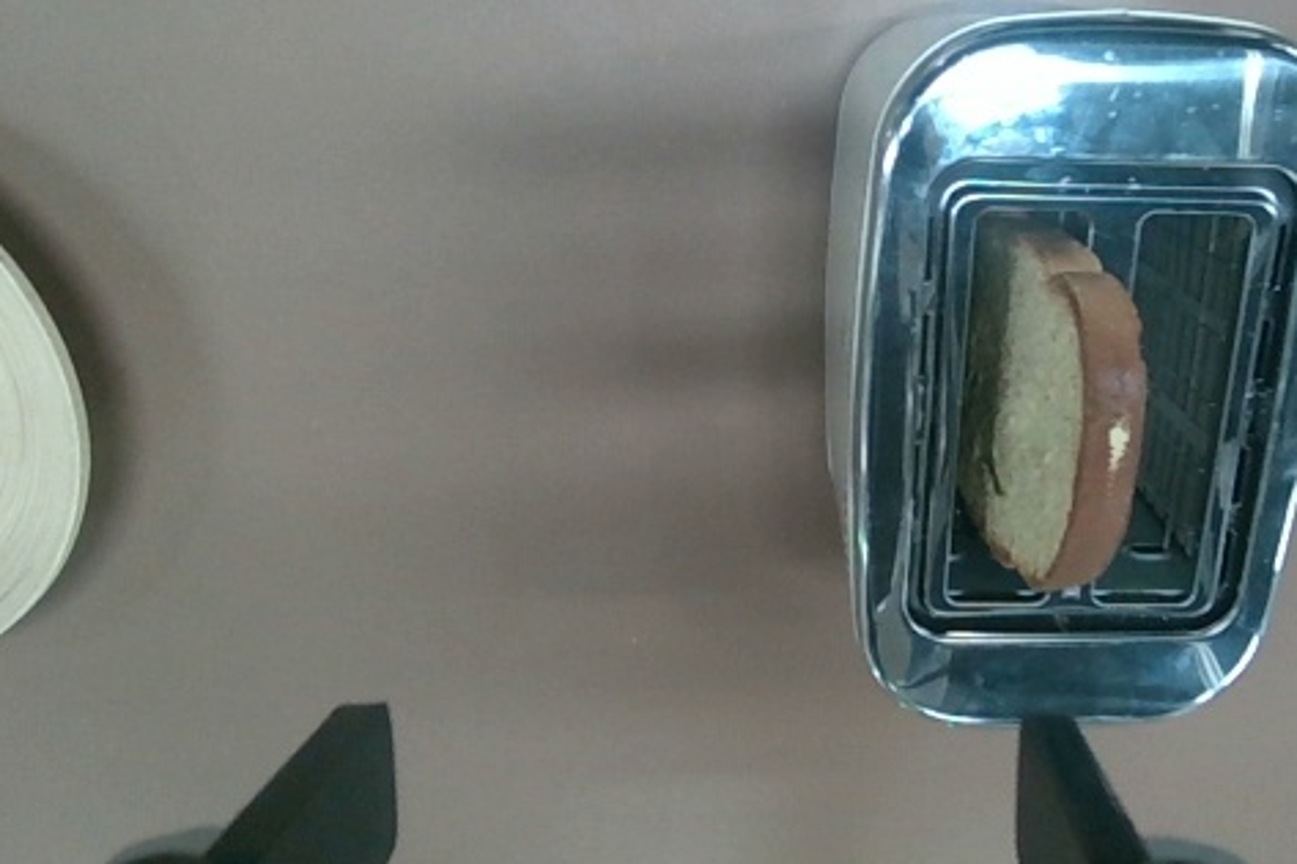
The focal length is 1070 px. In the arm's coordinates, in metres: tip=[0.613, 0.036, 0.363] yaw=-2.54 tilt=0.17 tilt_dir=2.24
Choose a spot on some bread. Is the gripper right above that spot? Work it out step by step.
Bread: at (1051, 426)
Going straight down, the gripper lands at: (749, 257)
Gap right in the image ≈ 0.092 m
Gap up in the image ≈ -0.007 m
Image right, in the arm's axes = (cos(yaw), sin(yaw)) = (cos(-2.54), sin(-2.54)) = (-0.824, -0.566)
Image up, in the arm's axes = (-sin(yaw), cos(yaw)) = (0.566, -0.824)
Move = gap right · image right + gap up · image up = 0.092 · (-0.824, -0.566) + (-0.007) · (0.566, -0.824) = (-0.080, -0.046) m
New position = tip + move = (0.613, 0.036) + (-0.080, -0.046) = (0.533, -0.010) m
Distance to move = √((-0.080)² + (-0.046)²) = 0.092 m
Lined up (within 0.02 m)? 0.092 ≥ 0.02, so no
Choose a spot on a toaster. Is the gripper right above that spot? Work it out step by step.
Toaster: at (1180, 141)
Going straight down, the gripper lands at: (749, 257)
Gap right in the image ≈ 0.135 m
Gap up in the image ≈ 0.073 m
Image right, in the arm's axes = (cos(yaw), sin(yaw)) = (cos(-2.54), sin(-2.54)) = (-0.824, -0.566)
Image up, in the arm's axes = (-sin(yaw), cos(yaw)) = (0.566, -0.824)
Move = gap right · image right + gap up · image up = 0.135 · (-0.824, -0.566) + 0.073 · (0.566, -0.824) = (-0.070, -0.137) m
New position = tip + move = (0.613, 0.036) + (-0.070, -0.137) = (0.543, -0.101) m
Distance to move = √((-0.070)² + (-0.137)²) = 0.154 m
Lined up (within 0.02 m)? 0.154 ≥ 0.02, so no
